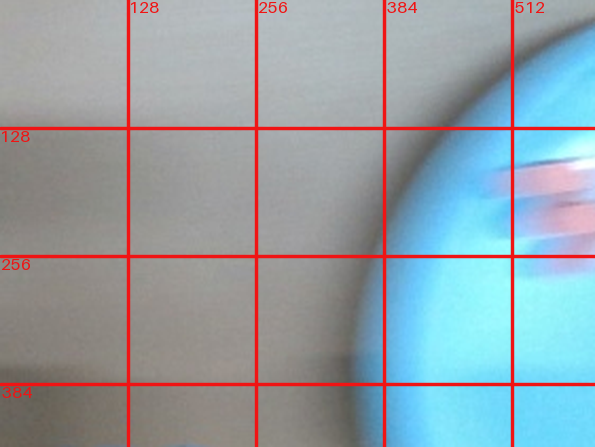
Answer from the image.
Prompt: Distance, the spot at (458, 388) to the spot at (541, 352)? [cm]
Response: 2.7

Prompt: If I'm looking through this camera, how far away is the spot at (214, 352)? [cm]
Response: 23.7

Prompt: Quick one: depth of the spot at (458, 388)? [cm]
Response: 24.6

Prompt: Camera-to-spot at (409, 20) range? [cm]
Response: 23.4

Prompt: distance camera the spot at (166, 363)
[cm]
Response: 23.5

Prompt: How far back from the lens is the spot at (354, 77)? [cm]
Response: 23.3

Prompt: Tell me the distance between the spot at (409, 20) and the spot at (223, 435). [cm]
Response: 13.1

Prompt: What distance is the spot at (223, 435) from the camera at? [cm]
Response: 24.1

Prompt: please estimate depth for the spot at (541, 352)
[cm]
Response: 25.0

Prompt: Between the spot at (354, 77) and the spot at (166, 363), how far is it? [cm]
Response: 9.7

